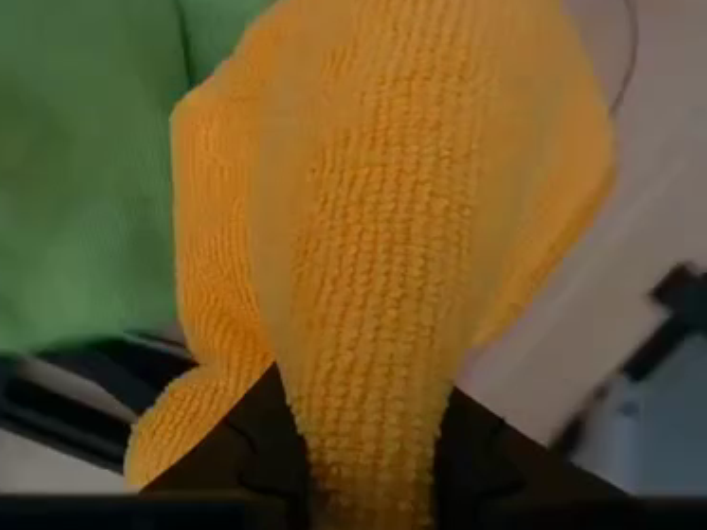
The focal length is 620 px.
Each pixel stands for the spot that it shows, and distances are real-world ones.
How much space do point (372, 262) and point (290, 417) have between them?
0.022 meters

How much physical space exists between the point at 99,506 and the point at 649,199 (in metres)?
0.350

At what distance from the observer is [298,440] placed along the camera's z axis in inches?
2.72

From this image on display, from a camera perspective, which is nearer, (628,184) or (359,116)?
(359,116)

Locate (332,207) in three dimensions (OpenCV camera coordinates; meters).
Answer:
(-0.003, -0.008, 0.082)

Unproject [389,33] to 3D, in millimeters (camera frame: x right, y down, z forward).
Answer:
(5, -33, 87)

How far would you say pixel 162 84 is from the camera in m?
0.180

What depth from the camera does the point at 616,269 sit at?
0.351 m

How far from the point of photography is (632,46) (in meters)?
0.300

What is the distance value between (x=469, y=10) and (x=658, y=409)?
0.380 meters

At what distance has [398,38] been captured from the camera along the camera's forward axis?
8.7cm

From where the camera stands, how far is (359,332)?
0.078 meters

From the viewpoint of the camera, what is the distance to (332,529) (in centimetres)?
7.8

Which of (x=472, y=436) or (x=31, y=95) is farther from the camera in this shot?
(x=31, y=95)

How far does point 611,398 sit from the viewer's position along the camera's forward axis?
15.37 inches

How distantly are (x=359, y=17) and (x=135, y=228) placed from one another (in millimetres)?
112

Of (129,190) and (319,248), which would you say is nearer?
(319,248)
